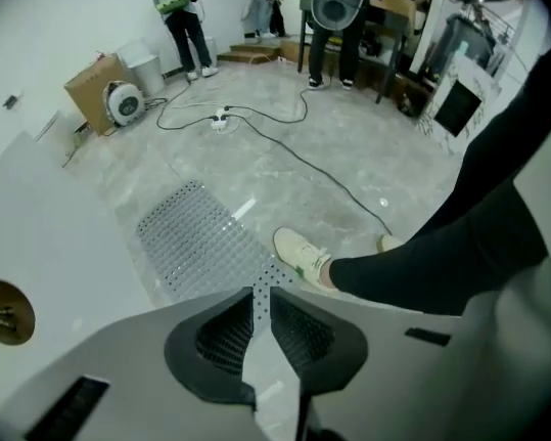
Between point (322, 113) and point (194, 135), which is at greater depth?
Answer: point (322, 113)
How much distance separates the camera from point (254, 111)? In cm, please.
Answer: approximately 90.7 cm
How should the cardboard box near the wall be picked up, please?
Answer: Grip it gently on opposite sides, without crushing it.
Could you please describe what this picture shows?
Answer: A wide-angle view from above a gripper shows a room with a shiny tiled floor, a translucent perforated mat, trailing black cables, a cardboard box and several people standing around.
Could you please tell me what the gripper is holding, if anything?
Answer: It doesn't appear to be holding anything.
Say the depth of the mat at pixel (194, 241). In cm, please.
Answer: approximately 52.5 cm
